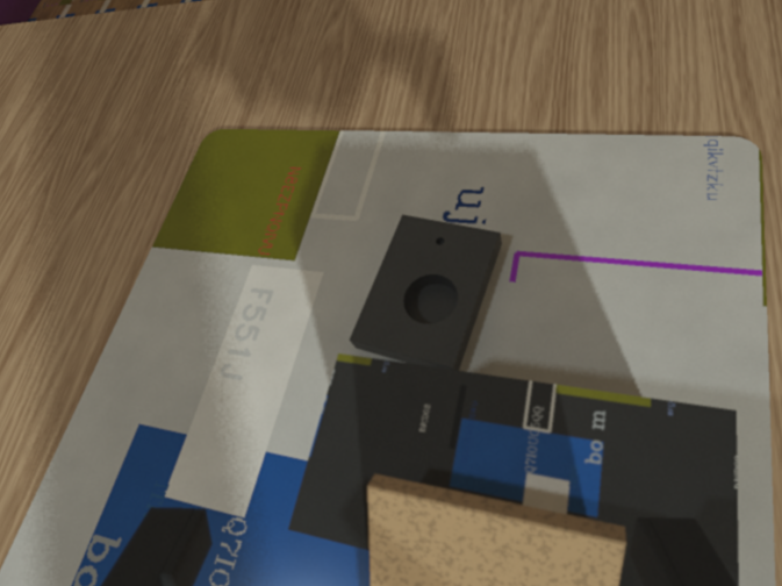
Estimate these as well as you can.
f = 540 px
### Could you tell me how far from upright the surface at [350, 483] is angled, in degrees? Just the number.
90

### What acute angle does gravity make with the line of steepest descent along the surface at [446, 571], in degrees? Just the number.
46

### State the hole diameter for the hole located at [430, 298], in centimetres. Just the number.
2.7

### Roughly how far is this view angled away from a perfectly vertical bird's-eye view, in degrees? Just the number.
31

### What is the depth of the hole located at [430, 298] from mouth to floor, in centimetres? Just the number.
1.1

